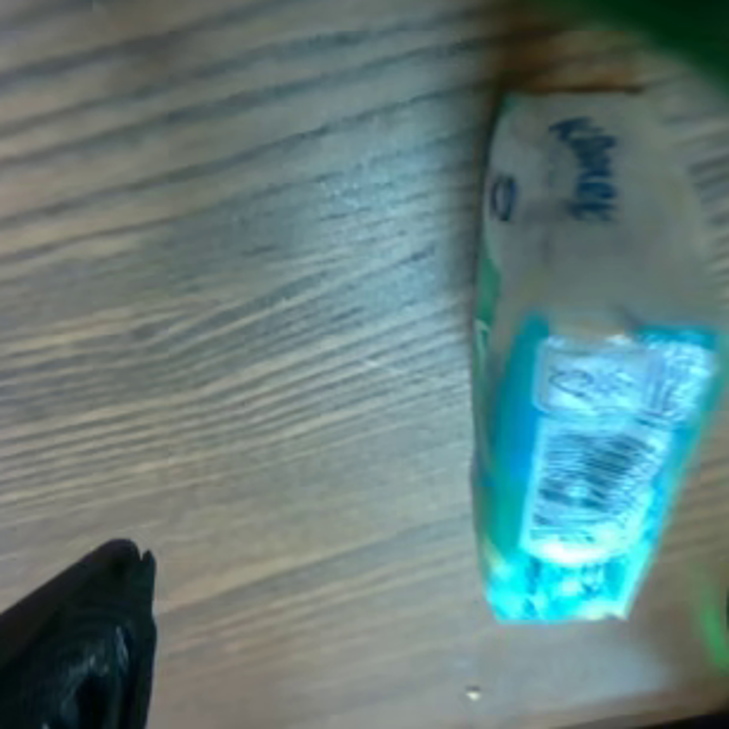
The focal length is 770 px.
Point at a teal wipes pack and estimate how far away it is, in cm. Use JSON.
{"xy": [606, 345], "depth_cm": 8.3}
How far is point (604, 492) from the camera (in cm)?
10.0
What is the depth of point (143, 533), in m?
0.194
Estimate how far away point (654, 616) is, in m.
0.255
